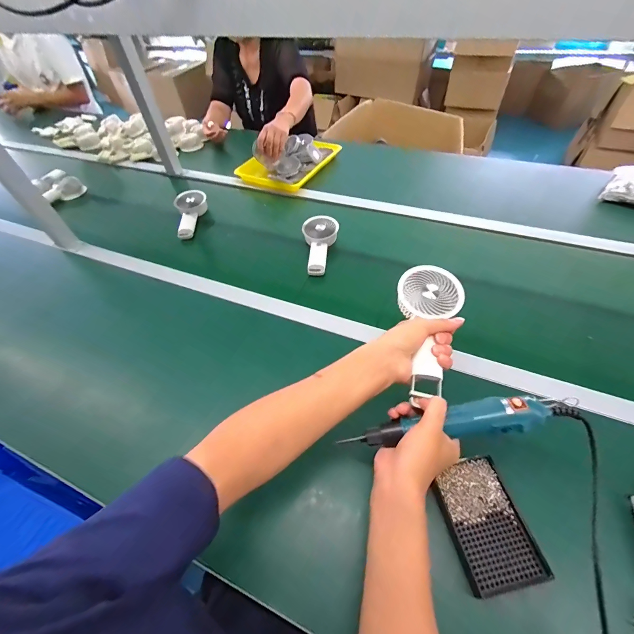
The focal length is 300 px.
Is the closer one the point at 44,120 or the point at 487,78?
the point at 44,120

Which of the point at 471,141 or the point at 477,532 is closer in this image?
the point at 477,532

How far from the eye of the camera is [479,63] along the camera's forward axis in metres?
1.85

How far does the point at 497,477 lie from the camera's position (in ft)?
1.34

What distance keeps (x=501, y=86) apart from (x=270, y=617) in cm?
274.6

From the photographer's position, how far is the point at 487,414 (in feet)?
1.13

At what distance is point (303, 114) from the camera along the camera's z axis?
103.1 centimetres

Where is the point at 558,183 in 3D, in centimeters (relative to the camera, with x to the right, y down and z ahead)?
(69.6, -38.5, 87.0)

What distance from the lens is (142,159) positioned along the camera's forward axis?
1.11 meters

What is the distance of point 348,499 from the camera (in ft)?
1.38

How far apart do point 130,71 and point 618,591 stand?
145.4 centimetres

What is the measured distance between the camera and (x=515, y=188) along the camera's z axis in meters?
0.91

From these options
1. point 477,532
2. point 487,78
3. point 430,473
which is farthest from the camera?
point 487,78

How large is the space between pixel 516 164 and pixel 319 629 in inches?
45.48

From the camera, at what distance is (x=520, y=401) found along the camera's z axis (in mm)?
341

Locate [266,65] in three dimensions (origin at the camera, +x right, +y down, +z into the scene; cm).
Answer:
(-19.7, -98.8, 118.6)

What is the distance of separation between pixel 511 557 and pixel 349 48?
9.469 ft

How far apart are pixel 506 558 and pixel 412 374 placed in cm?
23.9

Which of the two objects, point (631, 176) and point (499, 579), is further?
point (631, 176)

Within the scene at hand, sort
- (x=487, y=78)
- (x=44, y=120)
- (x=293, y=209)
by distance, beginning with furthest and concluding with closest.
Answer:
(x=487, y=78) > (x=44, y=120) > (x=293, y=209)

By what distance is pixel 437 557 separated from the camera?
15.55 inches

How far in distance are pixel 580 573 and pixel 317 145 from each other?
3.820 feet

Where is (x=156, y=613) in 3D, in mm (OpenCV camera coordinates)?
(-121, 224, 228)
